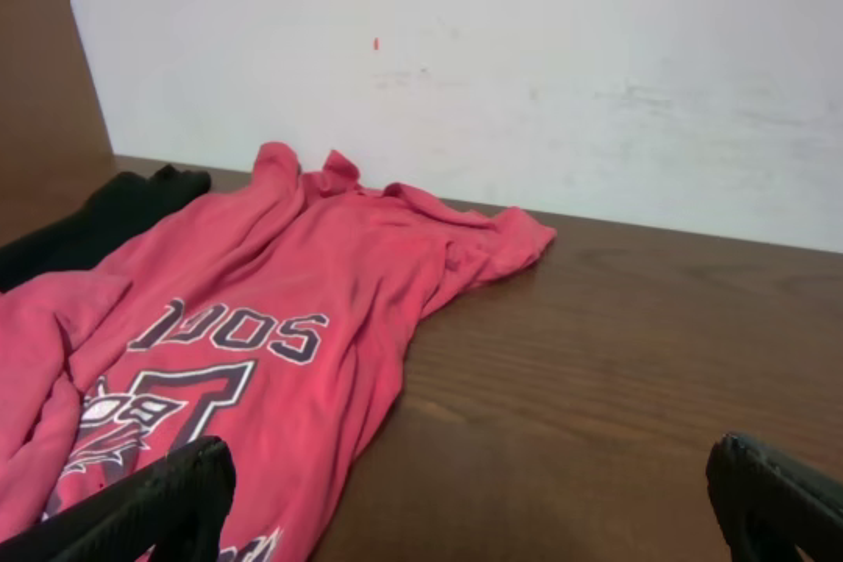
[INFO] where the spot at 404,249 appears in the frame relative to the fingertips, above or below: above
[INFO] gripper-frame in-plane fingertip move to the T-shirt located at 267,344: left: 0.128 meters, down: 0.101 meters
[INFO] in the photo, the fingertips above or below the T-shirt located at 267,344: below
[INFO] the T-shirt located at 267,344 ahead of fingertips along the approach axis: 0.194 meters
